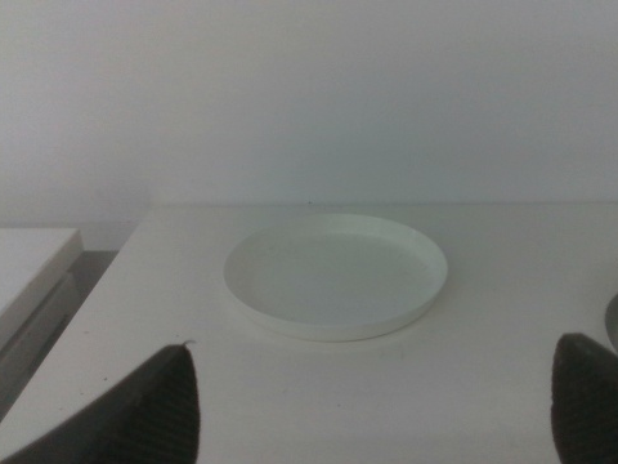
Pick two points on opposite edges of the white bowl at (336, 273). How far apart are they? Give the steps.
Physical size ~ 17.8 cm
Edge pixels: (224, 278), (446, 278)
Size in the image = 446 - 224 = 222 px
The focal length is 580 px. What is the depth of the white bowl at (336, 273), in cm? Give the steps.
Depth = focal length * physical size / size in the image = 580 * 17.8 / 222 = 46.5 cm
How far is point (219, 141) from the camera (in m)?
0.60
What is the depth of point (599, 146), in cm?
61.8
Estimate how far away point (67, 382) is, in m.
0.38
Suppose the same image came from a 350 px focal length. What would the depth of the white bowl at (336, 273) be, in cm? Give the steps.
Depth = focal length * physical size / size in the image = 350 * 17.8 / 222 = 28.1 cm
